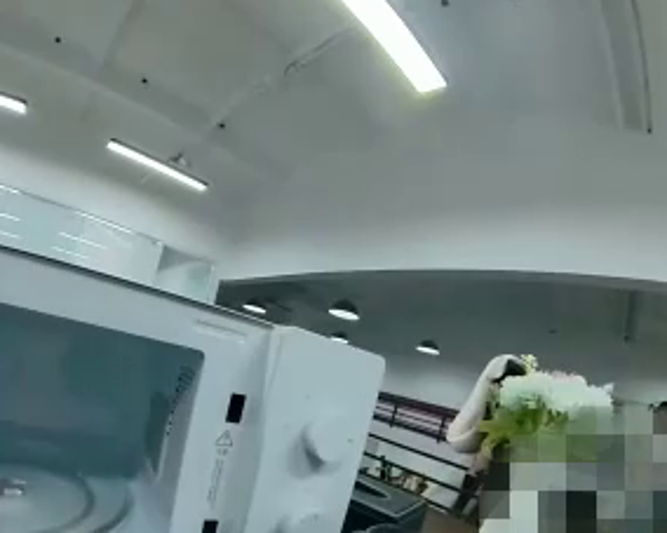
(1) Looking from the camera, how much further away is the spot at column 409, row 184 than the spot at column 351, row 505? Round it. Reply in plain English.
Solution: The gap is 3.4 m.
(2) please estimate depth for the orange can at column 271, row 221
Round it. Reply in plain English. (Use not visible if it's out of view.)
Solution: not visible
